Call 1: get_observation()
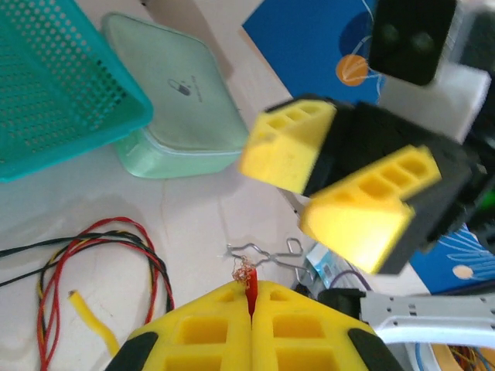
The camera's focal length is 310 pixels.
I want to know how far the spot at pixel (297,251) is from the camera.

About 651 millimetres from the camera.

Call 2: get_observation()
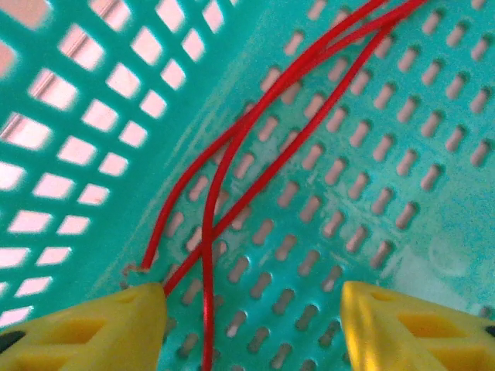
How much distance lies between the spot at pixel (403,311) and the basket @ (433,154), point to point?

Best guess: 54 millimetres.

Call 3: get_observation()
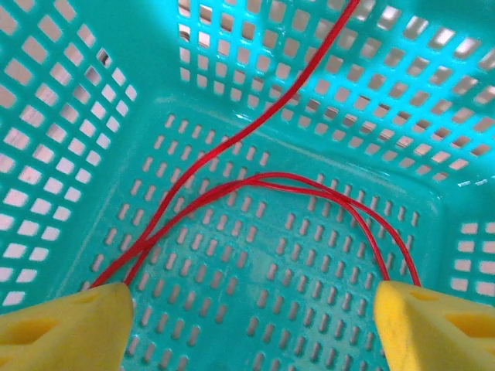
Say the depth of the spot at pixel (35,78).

117 millimetres.

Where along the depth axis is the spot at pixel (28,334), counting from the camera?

Close to 72 millimetres.

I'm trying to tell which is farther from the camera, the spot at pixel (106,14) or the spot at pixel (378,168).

The spot at pixel (378,168) is further.

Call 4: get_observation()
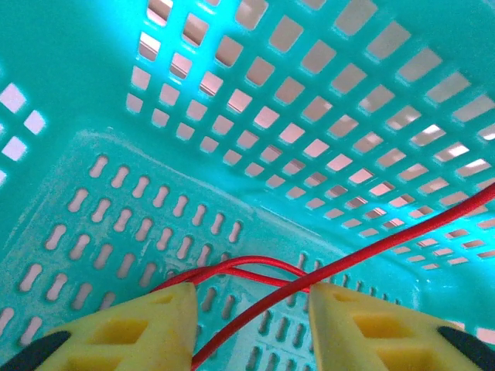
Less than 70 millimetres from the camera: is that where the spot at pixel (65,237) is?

no

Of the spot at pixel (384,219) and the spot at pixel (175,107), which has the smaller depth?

The spot at pixel (175,107) is the nearer one.

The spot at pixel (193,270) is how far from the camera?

122 millimetres.

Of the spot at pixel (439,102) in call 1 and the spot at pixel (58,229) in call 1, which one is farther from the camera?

The spot at pixel (58,229) in call 1 is more distant.

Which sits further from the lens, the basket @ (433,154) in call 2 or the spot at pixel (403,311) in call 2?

It's the basket @ (433,154) in call 2.

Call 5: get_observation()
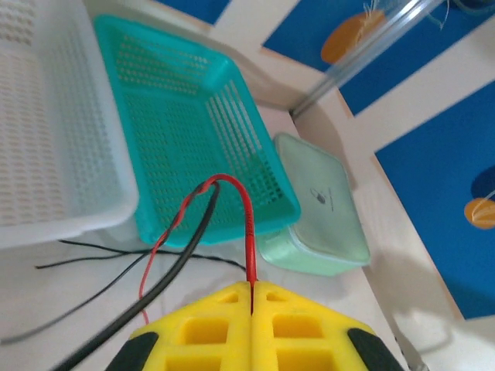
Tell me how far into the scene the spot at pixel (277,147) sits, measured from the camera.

Roughly 573 millimetres.

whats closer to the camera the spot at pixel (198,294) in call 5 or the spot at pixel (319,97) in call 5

The closer one is the spot at pixel (198,294) in call 5.

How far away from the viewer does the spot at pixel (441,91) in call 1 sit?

I'd estimate 152 millimetres.

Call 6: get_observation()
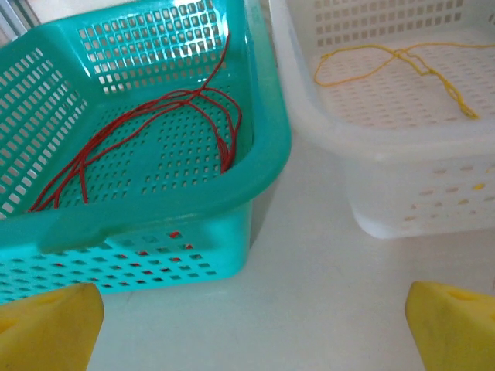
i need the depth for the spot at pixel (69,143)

It's about 335 millimetres away.

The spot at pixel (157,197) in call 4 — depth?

It's about 123 millimetres away.

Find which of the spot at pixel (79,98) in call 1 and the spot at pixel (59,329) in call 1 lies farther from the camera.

The spot at pixel (79,98) in call 1 is the farther one.

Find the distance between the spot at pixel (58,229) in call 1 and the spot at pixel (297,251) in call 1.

453 millimetres or so.

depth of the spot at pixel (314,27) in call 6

About 359 millimetres.

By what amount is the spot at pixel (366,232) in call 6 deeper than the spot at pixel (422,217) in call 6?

45 millimetres.

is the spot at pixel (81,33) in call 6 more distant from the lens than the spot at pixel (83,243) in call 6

yes

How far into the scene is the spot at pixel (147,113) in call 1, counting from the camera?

Depth: 389 millimetres.

